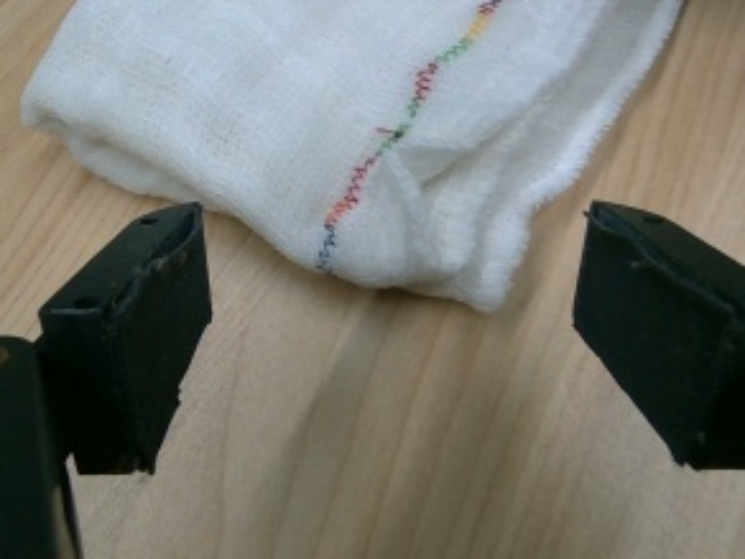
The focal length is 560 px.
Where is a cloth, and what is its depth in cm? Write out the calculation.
Position in the image: (366, 93)
Edges: (42, 128), (603, 128)
Apparent size = 603 - 42 = 561 px
Real size ≈ 15.5 cm
Distance = focal length · real size / apparent size = 560 · 15.5 / 561 = 15.5 cm
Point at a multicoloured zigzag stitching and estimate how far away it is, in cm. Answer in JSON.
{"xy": [348, 202], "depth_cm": 13.3}
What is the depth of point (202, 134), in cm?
13.9
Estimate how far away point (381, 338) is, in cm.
13.6
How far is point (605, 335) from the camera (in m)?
0.095
